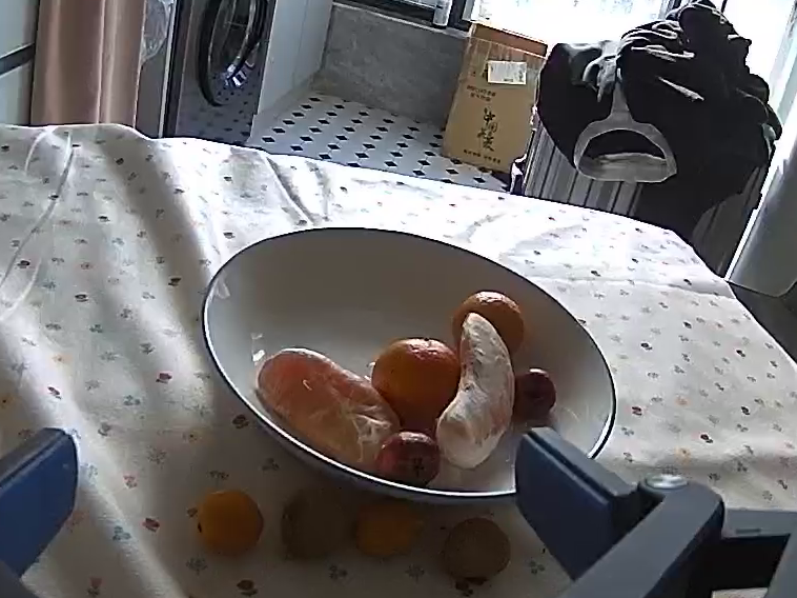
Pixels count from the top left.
For the small orange seen at (229, 522), is its width over 58 mm?
Options: Yes | No

No

How far does the camera sit from the brown round fruit seen at (415, 375)?
Options: 350 mm | 227 mm | 538 mm

350 mm

Please determine how far apart the brown round fruit seen at (415, 375) and the white plate seen at (340, 294) are.
Options: 226 mm | 346 mm | 96 mm | 147 mm

96 mm

